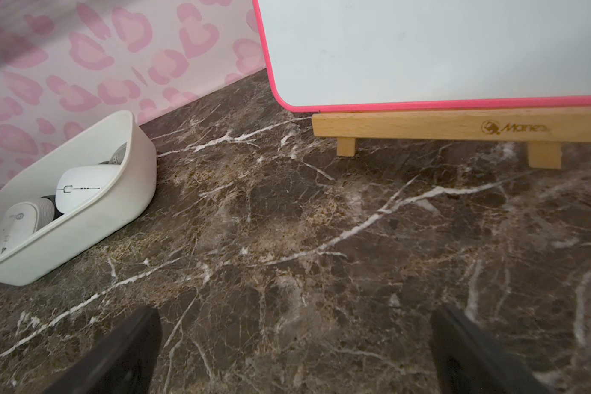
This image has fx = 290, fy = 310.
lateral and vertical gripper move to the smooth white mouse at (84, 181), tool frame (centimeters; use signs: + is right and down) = -25.9, 9.6
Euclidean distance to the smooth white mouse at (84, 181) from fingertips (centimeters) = 36.8
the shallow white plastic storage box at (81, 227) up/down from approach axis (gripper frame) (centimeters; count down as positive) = 13.0
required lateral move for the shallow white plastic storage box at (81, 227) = left
